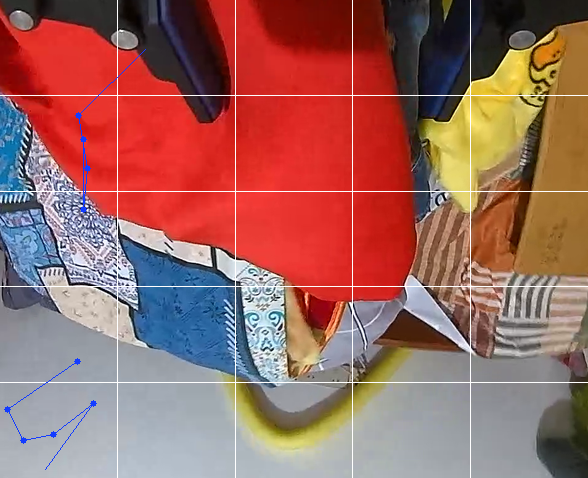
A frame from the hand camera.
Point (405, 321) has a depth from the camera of 0.691 metres.
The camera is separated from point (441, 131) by 0.327 metres.
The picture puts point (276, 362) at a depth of 0.438 metres.
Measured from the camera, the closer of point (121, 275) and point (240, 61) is point (240, 61).
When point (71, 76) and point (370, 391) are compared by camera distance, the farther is point (370, 391).
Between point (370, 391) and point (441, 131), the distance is 1.049 metres.
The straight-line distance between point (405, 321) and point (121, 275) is 0.511 metres.
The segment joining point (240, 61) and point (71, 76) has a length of 0.096 metres.
